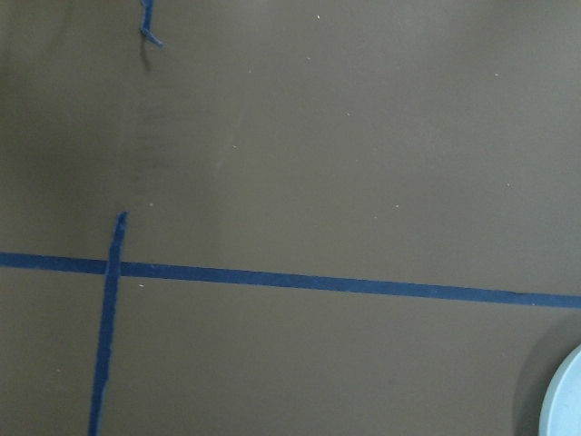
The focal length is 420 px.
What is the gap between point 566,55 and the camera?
0.369m

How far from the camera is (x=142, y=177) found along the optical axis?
0.306m

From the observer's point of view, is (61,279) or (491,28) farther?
(491,28)

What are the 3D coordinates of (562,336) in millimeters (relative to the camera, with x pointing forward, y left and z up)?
(332, -214, -92)

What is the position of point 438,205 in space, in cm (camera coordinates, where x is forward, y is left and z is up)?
(33.3, -11.7, 1.2)

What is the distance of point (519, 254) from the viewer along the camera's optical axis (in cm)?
33.7

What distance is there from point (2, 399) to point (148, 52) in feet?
0.856

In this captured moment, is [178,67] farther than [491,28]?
No

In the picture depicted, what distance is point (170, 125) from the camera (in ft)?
1.030

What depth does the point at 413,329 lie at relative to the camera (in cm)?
31.7

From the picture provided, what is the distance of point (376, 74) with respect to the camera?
13.46 inches

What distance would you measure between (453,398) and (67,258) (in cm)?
29.6

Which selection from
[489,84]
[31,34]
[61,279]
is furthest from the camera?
[489,84]

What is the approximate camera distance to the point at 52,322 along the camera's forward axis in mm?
284

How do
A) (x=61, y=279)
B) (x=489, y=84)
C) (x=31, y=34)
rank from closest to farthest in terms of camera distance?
1. (x=61, y=279)
2. (x=31, y=34)
3. (x=489, y=84)

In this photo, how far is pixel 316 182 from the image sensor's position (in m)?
0.323

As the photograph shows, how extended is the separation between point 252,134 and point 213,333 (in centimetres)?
14.9

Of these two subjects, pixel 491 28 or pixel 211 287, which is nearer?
pixel 211 287

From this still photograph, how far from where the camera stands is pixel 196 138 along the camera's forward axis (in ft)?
1.034

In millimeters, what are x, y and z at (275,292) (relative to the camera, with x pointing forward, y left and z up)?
(307, 11, -52)

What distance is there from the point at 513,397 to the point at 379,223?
0.166 m

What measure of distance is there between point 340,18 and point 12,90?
0.837ft

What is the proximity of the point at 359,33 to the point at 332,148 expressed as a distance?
101 millimetres
